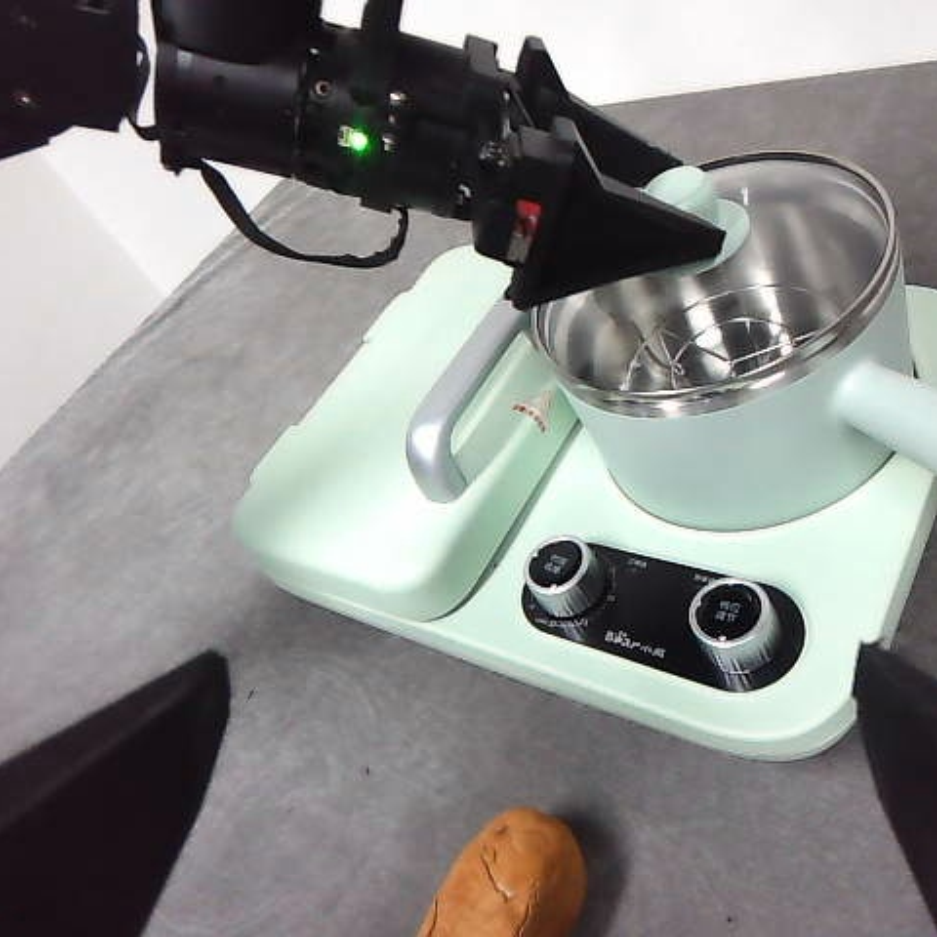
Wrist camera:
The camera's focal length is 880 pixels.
### I need to line up with the potato at (514, 883). How far sideways?
left: 0.4 inches

### how far till the fingertips are even with the potato at (514, 883)
Options: 6.2 inches | 13.6 inches | 29.8 inches
6.2 inches

### Can you see if the lid at (688, 340) is left of the fingertips?
Options: No | Yes
No

### up or down in the cam view to aim at the potato at (514, 883)
Options: up | down
down

### Find the distance between the lid at (688, 340) and the camera.
Options: 16.0 inches | 4.2 inches | 8.2 inches | 2.2 inches
16.0 inches

